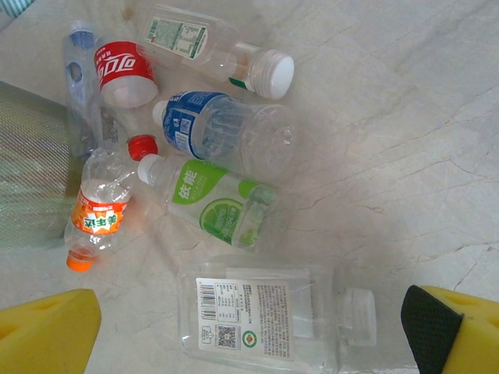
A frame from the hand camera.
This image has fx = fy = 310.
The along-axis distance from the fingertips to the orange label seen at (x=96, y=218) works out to 21.7 cm.
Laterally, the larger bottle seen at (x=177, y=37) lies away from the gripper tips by 6.8 cm to the left.
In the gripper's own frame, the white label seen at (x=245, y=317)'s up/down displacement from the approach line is 12.9 cm down.
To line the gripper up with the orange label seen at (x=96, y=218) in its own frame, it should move 16.7 cm to the left and 10.6 cm down.
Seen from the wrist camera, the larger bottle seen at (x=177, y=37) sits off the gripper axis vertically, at 7.3 cm up.
